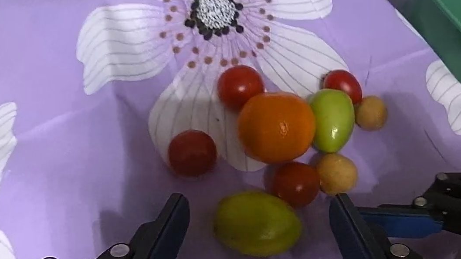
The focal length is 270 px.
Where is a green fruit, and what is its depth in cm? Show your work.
Pixel: (333, 120)
Endpoints: (330, 89), (335, 152)
Size in pixels = sqrt((335 - 330)^2 + (152 - 89)^2) = 63 px
True size ≈ 4.1 cm
Depth = focal length * true size / size in pixels = 270 * 4.1 / 63 = 17.6 cm
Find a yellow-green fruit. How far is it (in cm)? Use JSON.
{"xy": [257, 223], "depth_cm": 12.3}
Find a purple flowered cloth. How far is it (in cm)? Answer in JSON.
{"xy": [45, 24], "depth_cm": 17.5}
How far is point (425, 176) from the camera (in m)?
0.177
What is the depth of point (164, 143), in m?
0.152
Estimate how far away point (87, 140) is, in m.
0.131
